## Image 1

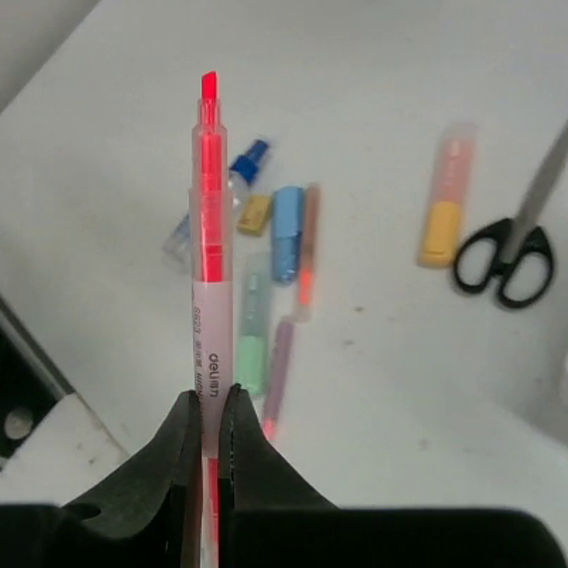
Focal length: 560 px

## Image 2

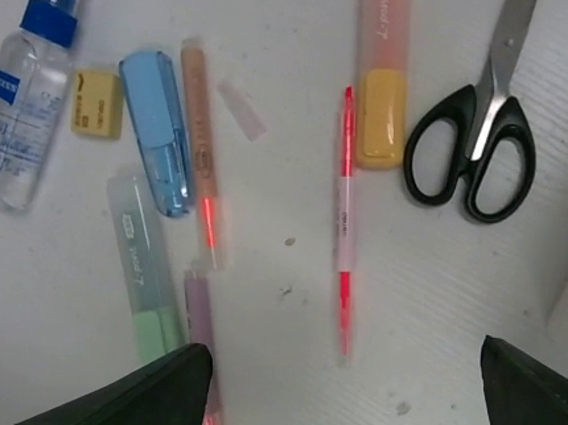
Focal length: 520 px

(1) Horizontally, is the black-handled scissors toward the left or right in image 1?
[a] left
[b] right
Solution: [b]
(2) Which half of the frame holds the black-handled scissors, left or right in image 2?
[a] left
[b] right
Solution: [b]
